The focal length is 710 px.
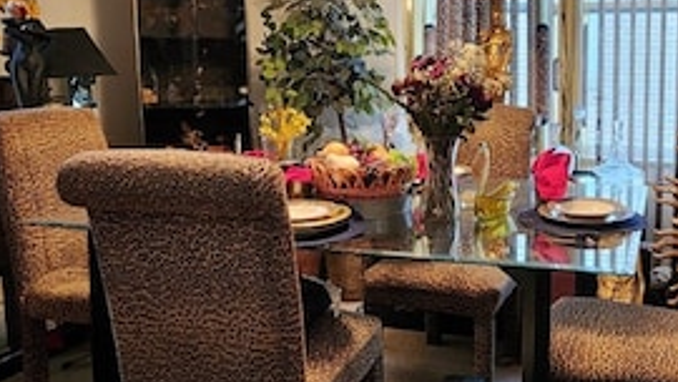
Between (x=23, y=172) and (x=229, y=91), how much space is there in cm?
156

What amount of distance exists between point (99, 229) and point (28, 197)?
94 cm

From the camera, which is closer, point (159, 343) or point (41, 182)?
point (159, 343)

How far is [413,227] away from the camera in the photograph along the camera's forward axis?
6.14 ft

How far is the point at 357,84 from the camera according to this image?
142 inches

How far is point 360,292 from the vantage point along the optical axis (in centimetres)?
290

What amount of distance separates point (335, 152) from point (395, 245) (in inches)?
16.0

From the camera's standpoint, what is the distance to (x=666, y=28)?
121 inches

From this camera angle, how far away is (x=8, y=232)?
2515 millimetres

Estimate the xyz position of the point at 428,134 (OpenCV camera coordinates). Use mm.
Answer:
(247, -152, 1893)

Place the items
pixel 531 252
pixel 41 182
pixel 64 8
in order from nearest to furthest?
pixel 531 252, pixel 41 182, pixel 64 8

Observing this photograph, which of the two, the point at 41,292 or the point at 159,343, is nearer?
the point at 159,343

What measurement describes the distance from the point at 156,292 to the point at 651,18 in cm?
256

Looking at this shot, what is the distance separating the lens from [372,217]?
75.6 inches

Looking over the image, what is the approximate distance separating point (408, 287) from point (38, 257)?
1197 millimetres

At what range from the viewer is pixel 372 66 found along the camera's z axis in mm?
3847

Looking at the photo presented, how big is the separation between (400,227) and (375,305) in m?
0.74

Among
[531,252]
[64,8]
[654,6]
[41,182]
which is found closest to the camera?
[531,252]

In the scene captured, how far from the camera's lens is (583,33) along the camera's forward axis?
3.27 m

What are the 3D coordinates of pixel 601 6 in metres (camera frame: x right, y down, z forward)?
(1.27, -0.89, 3.21)

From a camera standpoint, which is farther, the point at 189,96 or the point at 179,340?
the point at 189,96

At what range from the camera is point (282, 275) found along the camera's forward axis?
1537 millimetres

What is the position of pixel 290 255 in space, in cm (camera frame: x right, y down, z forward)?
(-9, 13, 152)
